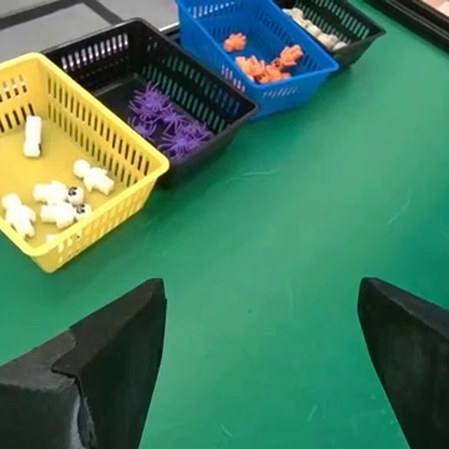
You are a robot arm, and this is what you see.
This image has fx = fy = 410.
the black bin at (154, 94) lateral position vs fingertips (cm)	left 8
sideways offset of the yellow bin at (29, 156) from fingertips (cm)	left 16
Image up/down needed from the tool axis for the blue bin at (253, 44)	up
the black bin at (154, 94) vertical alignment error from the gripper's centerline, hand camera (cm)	up 4
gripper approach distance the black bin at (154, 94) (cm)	31
